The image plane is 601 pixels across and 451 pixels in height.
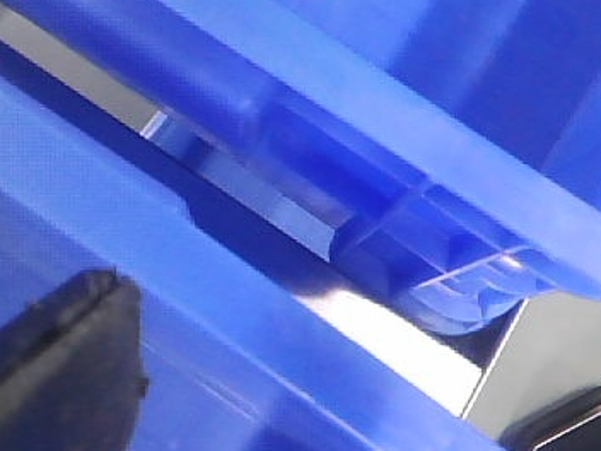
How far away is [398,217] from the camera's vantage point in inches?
9.74

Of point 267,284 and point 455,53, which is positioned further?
point 455,53

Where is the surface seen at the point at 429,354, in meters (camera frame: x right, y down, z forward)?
(0.050, 0.050, 0.331)

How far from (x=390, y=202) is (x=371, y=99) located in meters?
0.059

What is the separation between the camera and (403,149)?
18.2 cm

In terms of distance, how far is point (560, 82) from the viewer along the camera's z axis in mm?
372

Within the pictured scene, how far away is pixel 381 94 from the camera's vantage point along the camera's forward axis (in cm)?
18.5

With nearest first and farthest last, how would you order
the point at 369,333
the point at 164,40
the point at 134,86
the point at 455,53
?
the point at 164,40
the point at 134,86
the point at 369,333
the point at 455,53

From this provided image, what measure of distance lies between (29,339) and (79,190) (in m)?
0.089

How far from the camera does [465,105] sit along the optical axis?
36.4 centimetres

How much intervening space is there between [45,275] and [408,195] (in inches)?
6.22

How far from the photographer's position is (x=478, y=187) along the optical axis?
0.596ft

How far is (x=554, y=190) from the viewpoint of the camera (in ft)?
0.599

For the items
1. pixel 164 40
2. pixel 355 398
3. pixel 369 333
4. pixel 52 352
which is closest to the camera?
pixel 52 352

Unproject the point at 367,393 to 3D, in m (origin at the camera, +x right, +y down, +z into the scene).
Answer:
(0.014, 0.033, 0.173)

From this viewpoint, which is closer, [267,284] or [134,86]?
[267,284]

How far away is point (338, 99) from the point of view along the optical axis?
0.184m

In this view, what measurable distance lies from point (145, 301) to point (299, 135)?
6.4 centimetres

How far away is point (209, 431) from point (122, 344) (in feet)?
0.741

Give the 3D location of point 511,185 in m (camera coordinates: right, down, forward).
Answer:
(0.047, -0.009, 0.182)

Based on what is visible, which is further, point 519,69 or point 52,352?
point 519,69

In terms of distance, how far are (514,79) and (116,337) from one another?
11.81 inches

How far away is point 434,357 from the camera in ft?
1.085
